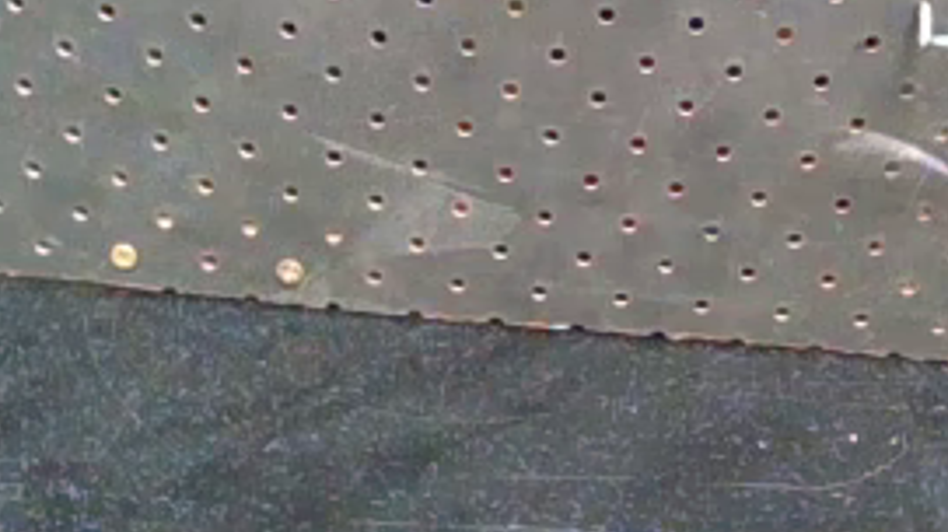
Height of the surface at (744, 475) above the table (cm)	0.0
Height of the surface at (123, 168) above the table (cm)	4.3
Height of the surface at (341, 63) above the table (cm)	8.3
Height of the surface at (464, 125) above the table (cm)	6.8
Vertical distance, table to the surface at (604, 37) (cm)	9.9
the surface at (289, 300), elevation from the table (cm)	0.0
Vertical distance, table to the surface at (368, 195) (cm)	4.2
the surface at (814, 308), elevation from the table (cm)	1.6
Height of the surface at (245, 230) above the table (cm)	2.6
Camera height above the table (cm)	23.7
